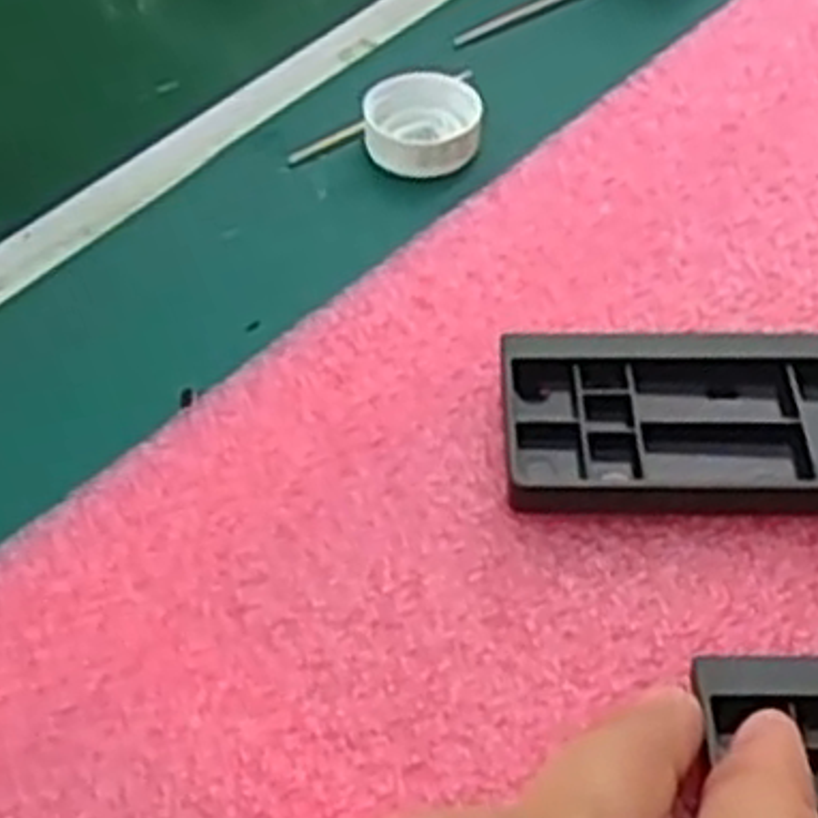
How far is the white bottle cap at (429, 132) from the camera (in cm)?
35.6
